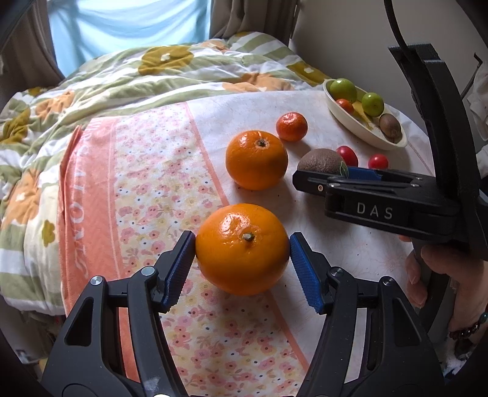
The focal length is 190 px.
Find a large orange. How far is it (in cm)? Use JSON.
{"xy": [243, 244], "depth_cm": 9.4}
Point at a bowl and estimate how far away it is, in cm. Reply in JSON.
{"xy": [370, 137], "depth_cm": 22.9}
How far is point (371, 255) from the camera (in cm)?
15.6
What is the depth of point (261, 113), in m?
0.253
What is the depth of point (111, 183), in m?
0.162
